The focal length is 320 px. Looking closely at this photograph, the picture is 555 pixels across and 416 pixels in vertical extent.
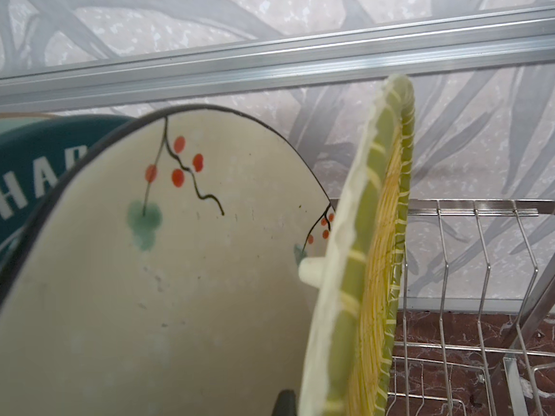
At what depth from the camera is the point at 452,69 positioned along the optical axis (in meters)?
0.290

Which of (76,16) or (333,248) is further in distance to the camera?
(76,16)

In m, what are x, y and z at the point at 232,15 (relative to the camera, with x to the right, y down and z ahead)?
(-0.038, -0.160, 0.305)

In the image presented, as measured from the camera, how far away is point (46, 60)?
37.4 centimetres

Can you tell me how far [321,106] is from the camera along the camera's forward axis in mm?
342

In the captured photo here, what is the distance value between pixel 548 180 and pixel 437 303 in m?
0.239

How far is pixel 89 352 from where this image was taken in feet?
0.246

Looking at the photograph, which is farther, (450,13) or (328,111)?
(328,111)

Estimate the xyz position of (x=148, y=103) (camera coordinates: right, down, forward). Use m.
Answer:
(-0.137, -0.105, 0.378)

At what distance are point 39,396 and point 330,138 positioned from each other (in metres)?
0.337

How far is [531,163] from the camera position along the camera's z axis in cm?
33.3

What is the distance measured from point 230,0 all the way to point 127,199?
263mm

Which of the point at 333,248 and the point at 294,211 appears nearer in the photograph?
the point at 333,248

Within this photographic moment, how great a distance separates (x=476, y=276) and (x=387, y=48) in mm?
370

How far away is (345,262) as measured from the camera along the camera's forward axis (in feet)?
0.209

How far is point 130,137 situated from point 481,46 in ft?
0.922

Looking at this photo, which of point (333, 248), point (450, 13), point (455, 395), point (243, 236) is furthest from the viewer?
point (455, 395)

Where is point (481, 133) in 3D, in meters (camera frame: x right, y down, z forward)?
(0.217, -0.074, 0.323)

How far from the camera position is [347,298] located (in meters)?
0.061

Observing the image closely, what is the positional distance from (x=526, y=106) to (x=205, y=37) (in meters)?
0.316

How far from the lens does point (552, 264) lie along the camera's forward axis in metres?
0.190

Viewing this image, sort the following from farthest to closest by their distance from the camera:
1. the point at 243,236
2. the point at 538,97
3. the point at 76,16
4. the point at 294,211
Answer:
1. the point at 76,16
2. the point at 538,97
3. the point at 294,211
4. the point at 243,236

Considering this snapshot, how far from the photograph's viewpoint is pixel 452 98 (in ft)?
1.004
